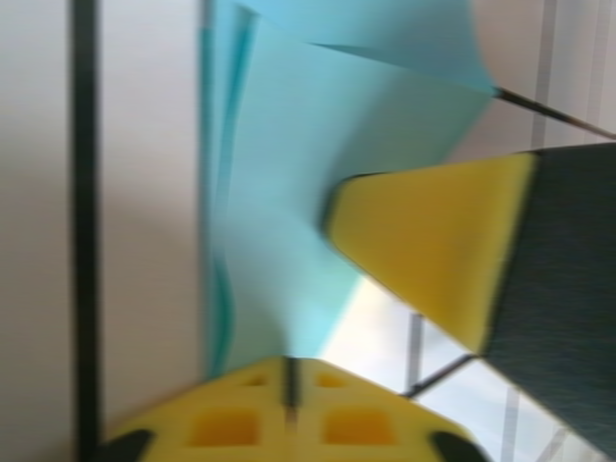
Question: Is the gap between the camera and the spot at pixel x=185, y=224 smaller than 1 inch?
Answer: no

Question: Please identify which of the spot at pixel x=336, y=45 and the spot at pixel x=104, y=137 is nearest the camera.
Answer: the spot at pixel x=104, y=137

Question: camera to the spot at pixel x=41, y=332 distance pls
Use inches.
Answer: about 2.4 inches

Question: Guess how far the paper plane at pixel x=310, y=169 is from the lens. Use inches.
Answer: about 3.8 inches

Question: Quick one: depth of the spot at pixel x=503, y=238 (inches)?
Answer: about 3.0 inches

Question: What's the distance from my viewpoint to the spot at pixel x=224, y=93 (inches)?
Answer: about 3.1 inches

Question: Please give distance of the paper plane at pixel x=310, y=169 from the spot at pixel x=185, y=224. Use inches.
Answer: about 1.3 inches

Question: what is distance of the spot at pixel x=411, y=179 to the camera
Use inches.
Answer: about 3.5 inches

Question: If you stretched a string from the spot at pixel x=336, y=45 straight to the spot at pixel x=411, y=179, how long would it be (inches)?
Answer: about 1.4 inches

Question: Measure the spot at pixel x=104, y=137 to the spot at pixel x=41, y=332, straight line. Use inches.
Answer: about 1.1 inches

